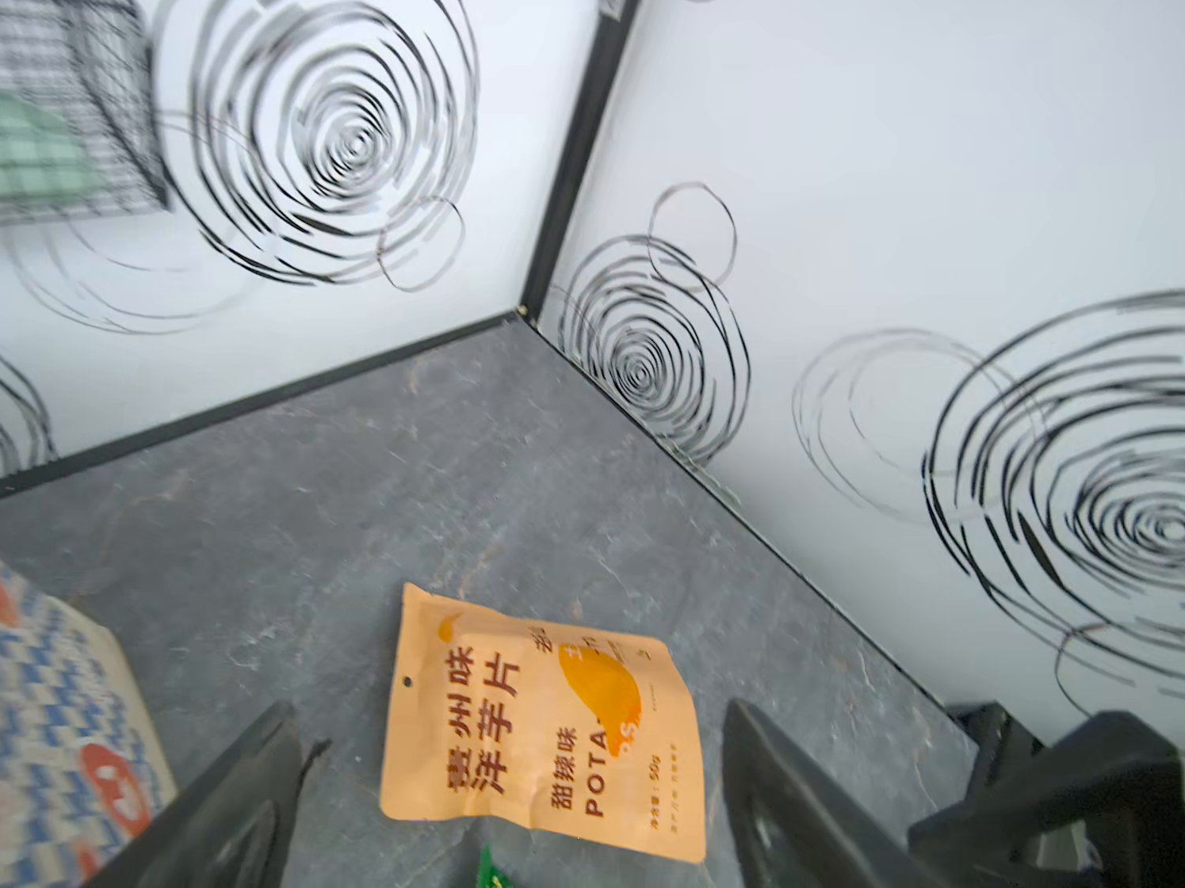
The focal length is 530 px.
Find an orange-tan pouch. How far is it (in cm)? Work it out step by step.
Pixel: (543, 727)
Edges: (390, 699), (699, 745)
Size in the image = √((699 − 390)² + (745 − 699)²) = 312 px
Actual size ≈ 23.7 cm
Depth = focal length × actual size ÷ size in the image = 530 × 23.7 ÷ 312 = 40.3 cm
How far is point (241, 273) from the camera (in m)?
0.53
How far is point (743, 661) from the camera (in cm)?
52.2
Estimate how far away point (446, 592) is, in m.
0.49
